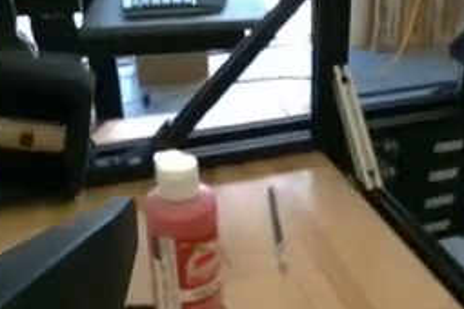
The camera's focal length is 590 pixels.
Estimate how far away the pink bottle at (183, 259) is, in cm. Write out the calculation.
Actual size ≈ 4.6 cm
Edge pixels: (152, 263), (219, 256)
Apparent size = √((219 − 152)² + (263 − 256)²) = 67 px
Distance = focal length × actual size ÷ apparent size = 590 × 4.6 ÷ 67 = 40.5 cm
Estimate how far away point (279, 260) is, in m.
0.555
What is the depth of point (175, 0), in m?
1.119
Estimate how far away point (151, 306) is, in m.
0.493
